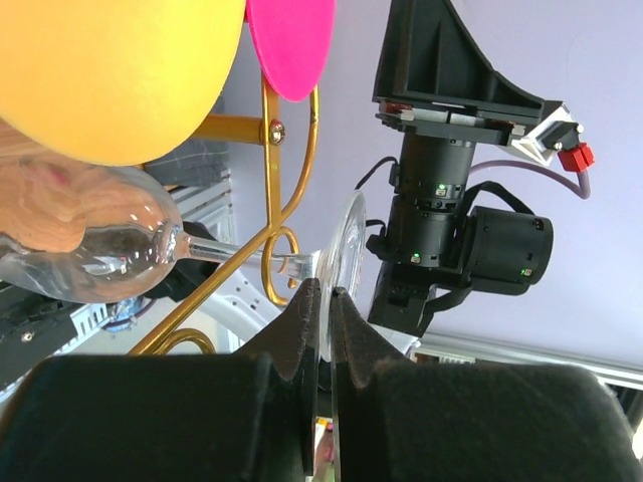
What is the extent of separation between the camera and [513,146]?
29.6cm

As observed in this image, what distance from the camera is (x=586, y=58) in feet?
1.73

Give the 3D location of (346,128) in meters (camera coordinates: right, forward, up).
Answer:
(0.031, 0.659, 0.196)

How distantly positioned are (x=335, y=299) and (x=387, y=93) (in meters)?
0.20

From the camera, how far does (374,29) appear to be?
0.59 m

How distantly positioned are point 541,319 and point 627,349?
5.82 inches

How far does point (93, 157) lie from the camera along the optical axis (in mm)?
62

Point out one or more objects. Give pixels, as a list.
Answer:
- bowl [90,236]
- stem [216,251]
- clear foot disc [349,246]

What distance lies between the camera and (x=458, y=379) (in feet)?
0.11

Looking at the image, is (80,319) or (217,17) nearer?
(217,17)

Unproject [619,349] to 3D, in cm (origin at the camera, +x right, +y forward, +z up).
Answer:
(50.5, 67.0, -18.2)

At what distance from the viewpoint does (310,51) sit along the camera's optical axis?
0.14m

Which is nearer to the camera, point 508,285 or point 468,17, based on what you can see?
point 508,285

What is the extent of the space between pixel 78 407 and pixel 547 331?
0.79 m

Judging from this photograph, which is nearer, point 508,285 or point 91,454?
point 91,454

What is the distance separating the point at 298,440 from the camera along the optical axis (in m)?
0.06

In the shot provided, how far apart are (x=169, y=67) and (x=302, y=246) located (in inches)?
27.59

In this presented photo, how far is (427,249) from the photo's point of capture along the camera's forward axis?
0.32 m
